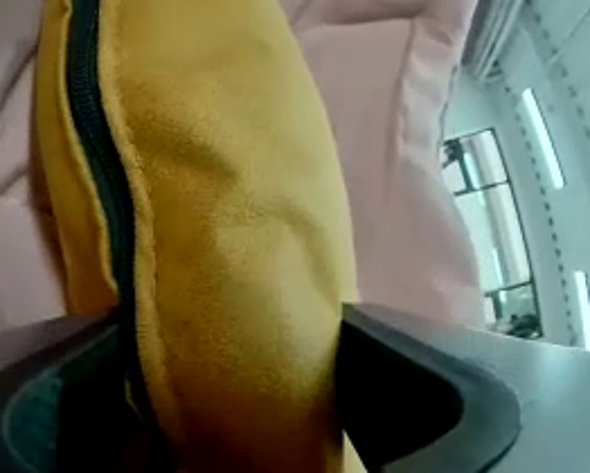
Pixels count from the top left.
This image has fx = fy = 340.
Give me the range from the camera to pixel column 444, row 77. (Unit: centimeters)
Pixel column 444, row 77 sits about 39.0 cm away.

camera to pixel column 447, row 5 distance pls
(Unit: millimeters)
The camera is 374 mm from pixel column 447, row 5.

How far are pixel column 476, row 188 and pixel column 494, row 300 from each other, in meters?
Roughly 1.987 m in a straight line.

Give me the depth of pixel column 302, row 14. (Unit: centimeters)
34.2 cm or so.

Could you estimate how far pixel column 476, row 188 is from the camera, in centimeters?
Close to 585.8 cm.

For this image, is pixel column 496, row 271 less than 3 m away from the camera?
Nope

